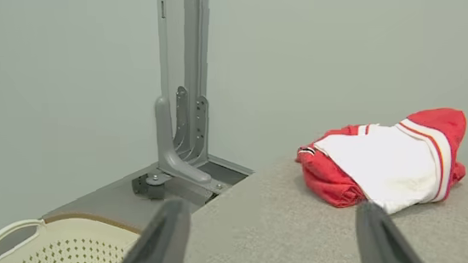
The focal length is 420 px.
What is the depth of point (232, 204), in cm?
41.3
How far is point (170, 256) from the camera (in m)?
0.089
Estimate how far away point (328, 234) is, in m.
0.361
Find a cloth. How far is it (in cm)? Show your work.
Location: (382, 164)
Edge pixels: (306, 182), (456, 152)
Size in the image = √((456 − 306)² + (182 − 152)²) = 153 px
Physical size ≈ 14.5 cm
Distance from the camera = focal length × physical size / size in the image = 420 × 14.5 / 153 = 39.8 cm
